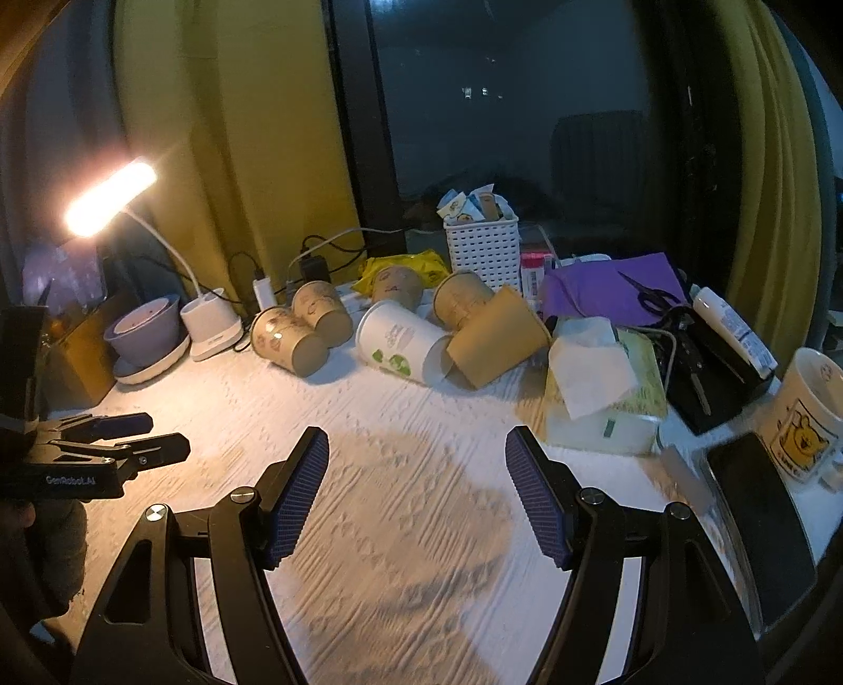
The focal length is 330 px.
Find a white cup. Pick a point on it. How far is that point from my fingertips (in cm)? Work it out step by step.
Where the fingertips would meet: at (419, 435), depth ≈ 12.9 cm
White cup: at (396, 341), depth ≈ 30.0 cm
Ahead = object depth - fingertip depth = 30.0 - 12.9 = 17.1 cm
Right of the fingertips ≈ -2.0 cm
Down from the fingertips ≈ -4.1 cm
Distance = √(ahead² + right² + down²) = √(17.1² + (-2.0)² + (-4.1)²) = 17.7 cm
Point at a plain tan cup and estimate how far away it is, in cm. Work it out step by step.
Pixel: (505, 331)
Opposite edges: (460, 370), (531, 310)
Size in the image = √((531 - 460)² + (370 - 310)²) = 93 px
Actual size ≈ 7.9 cm
Distance from the camera = focal length · actual size / size in the image = 330 · 7.9 / 93 = 28.0 cm
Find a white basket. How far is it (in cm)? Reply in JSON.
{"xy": [487, 251], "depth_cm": 41.1}
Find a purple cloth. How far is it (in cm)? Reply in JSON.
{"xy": [595, 286], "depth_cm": 36.1}
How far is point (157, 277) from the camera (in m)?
0.446
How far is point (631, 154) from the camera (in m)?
0.559
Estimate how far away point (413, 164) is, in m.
0.485
